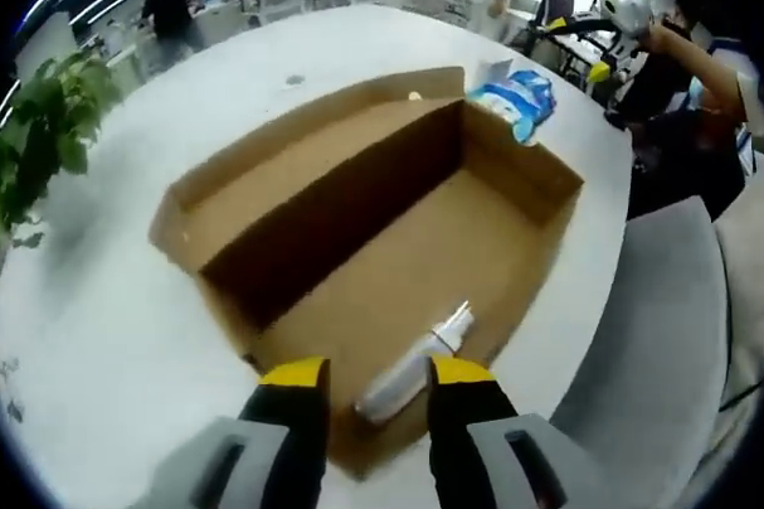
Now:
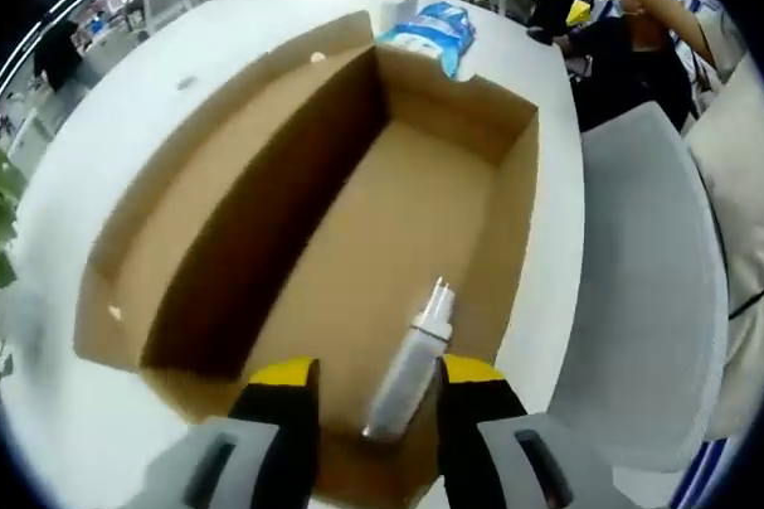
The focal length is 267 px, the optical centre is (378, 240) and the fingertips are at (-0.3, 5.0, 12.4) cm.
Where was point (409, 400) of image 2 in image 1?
[401, 395]
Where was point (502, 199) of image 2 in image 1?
[535, 252]
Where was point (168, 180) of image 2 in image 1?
[258, 160]
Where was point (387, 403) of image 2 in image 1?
[381, 393]
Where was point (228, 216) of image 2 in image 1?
[301, 206]
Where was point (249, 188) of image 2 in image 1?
[328, 189]
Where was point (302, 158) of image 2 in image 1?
[383, 175]
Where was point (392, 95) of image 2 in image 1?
[467, 145]
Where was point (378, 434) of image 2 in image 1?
[366, 412]
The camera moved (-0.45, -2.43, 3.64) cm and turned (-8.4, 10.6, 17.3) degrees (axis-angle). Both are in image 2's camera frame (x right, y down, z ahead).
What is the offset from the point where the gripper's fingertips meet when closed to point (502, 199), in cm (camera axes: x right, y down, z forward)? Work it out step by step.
Match in image 1: (535, 252)
Lens distortion: too large to triangulate
Estimated depth ≈ 19.2 cm
Right of the camera ≈ 9.8 cm
Down from the camera ≈ -3.2 cm
From the fingertips = (right, down, depth) − fingertips = (9.8, -3.2, 19.2) − (-0.3, 5.0, 12.4) = (10.1, -8.2, 6.8) cm
Would closing now pinch that exact spot? no
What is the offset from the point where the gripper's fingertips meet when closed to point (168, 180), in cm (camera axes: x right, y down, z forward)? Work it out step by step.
Match in image 1: (258, 160)
Lens distortion: too large to triangulate
Estimated depth ≈ 19.7 cm
Right of the camera ≈ -20.8 cm
Down from the camera ≈ -5.9 cm
From the fingertips = (right, down, depth) − fingertips = (-20.8, -5.9, 19.7) − (-0.3, 5.0, 12.4) = (-20.5, -10.9, 7.3) cm
Would closing now pinch that exact spot? no
